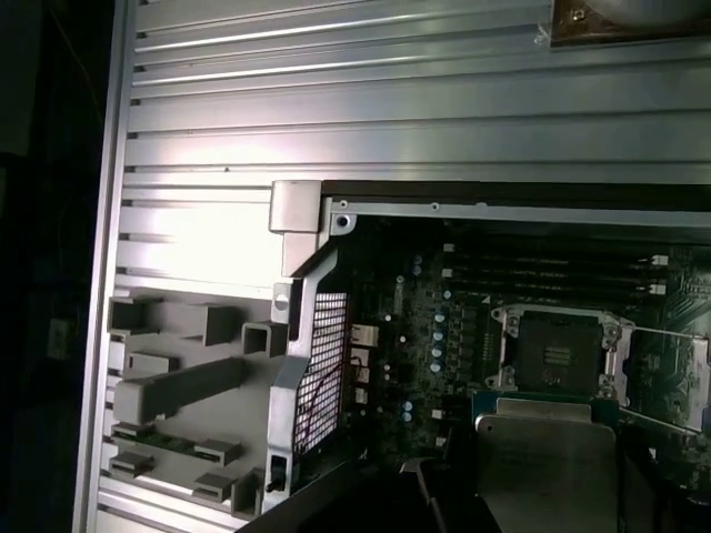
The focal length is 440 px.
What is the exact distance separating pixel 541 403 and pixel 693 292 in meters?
0.199

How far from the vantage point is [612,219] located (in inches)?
6.41

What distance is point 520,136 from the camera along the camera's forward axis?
0.292 meters

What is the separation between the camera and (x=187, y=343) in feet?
1.204

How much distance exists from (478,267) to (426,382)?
85mm

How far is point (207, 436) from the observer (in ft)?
1.169

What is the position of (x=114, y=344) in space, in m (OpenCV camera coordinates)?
(-0.217, 0.064, 0.399)

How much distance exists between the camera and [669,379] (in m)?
0.252

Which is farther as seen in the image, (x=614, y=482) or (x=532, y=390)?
(x=532, y=390)

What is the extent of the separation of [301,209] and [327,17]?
22.2 centimetres

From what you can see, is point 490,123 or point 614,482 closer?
point 614,482

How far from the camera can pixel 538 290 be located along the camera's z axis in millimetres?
275

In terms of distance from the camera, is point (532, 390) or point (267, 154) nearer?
point (532, 390)

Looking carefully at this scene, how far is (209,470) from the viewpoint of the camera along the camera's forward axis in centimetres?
35.1

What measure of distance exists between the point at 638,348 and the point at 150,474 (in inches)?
14.99

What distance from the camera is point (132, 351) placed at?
385 millimetres

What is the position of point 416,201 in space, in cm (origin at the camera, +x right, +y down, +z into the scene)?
(2.7, -3.2, 18.9)

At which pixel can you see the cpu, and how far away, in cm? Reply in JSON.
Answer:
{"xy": [546, 461], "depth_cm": 10.7}
